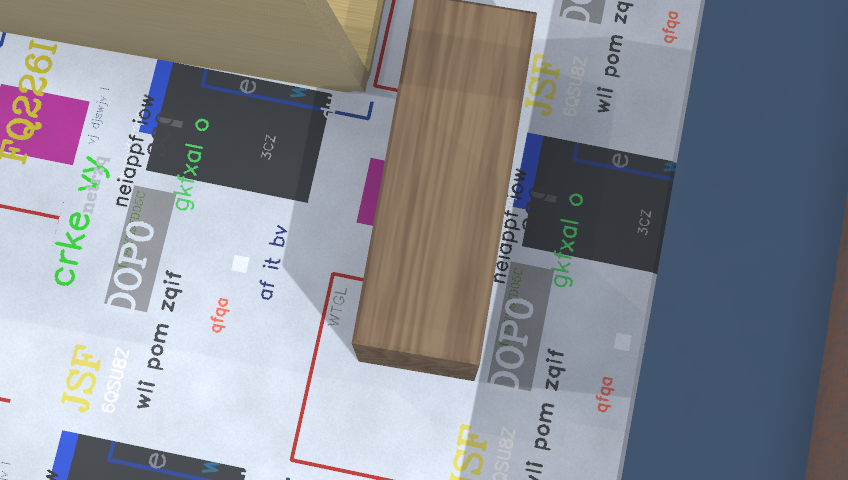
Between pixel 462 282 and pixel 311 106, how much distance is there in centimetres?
11.8

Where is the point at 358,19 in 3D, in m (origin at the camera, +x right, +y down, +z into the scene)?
(-0.027, -0.090, 0.574)

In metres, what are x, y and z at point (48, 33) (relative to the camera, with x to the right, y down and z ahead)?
(-0.150, -0.082, 0.562)

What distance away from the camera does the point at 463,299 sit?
19.85 inches

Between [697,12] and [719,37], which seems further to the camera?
[719,37]

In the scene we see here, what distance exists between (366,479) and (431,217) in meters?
0.111

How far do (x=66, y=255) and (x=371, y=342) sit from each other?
14.4 cm

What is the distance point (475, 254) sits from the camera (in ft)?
1.665

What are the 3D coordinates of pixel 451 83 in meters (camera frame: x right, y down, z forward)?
(0.010, -0.058, 0.520)

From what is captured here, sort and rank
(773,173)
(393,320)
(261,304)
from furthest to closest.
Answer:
(773,173) > (261,304) > (393,320)

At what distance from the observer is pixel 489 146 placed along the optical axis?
516mm

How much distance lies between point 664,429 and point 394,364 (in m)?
0.745

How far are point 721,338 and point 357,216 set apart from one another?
0.758 m

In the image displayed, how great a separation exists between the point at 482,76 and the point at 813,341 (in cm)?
82.3

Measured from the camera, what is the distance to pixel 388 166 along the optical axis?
0.514 m

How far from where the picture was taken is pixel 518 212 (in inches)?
22.42

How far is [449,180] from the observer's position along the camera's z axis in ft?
1.683

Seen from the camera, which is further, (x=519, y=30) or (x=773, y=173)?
(x=773, y=173)

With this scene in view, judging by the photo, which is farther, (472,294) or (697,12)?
(697,12)

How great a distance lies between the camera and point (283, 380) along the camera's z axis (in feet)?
1.823

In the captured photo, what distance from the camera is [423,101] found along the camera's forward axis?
0.519 meters

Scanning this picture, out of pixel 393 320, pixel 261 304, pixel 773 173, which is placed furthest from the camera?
pixel 773 173

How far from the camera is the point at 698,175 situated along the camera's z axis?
1.292 m
